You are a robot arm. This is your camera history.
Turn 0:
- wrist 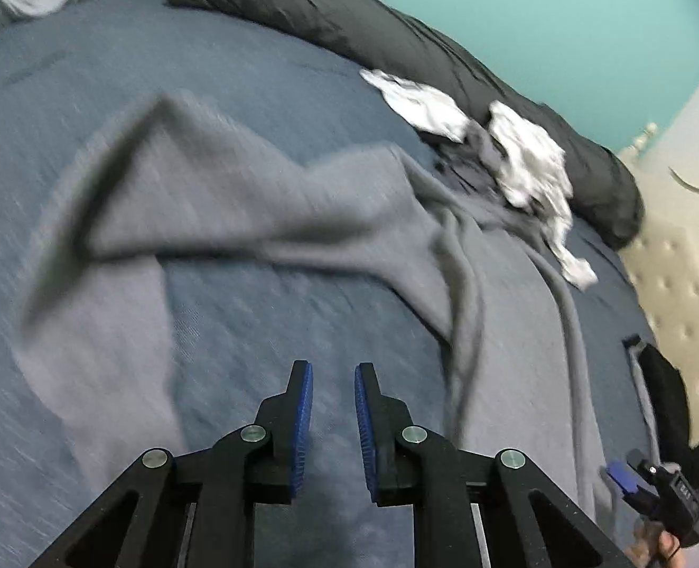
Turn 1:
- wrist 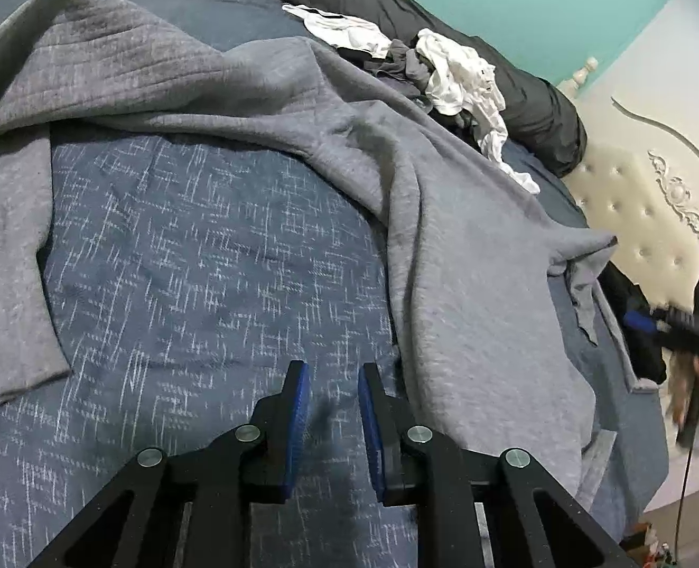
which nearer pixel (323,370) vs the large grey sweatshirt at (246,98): Pixel (323,370).
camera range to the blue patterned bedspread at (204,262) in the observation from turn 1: 0.166 metres.
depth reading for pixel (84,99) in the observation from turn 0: 0.238 metres.
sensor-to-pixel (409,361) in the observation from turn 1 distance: 0.207 metres.
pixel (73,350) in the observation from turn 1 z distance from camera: 0.103 metres.
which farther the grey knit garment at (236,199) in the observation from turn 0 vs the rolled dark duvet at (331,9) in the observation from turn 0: The rolled dark duvet.
